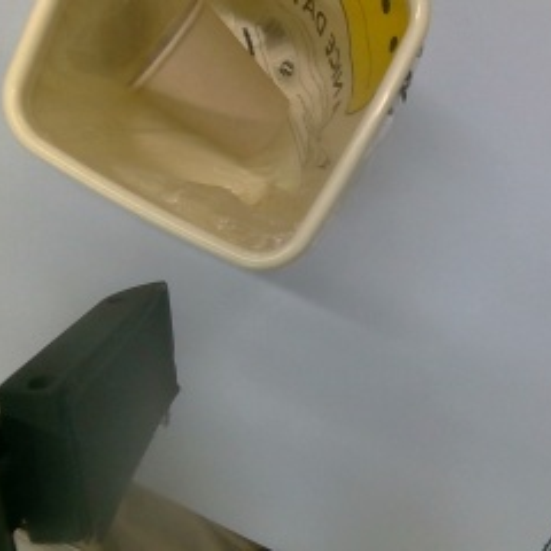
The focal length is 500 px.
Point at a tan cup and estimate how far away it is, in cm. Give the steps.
Position in the image: (205, 81)
Edge pixels: (164, 40), (279, 131)
Size in the image = √((279 − 164)² + (131 − 40)²) = 147 px
Physical size ≈ 9.0 cm
Depth = focal length × physical size / size in the image = 500 × 9.0 / 147 = 30.6 cm
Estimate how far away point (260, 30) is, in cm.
34.9
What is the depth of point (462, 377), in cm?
40.6
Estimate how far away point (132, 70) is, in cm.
31.2
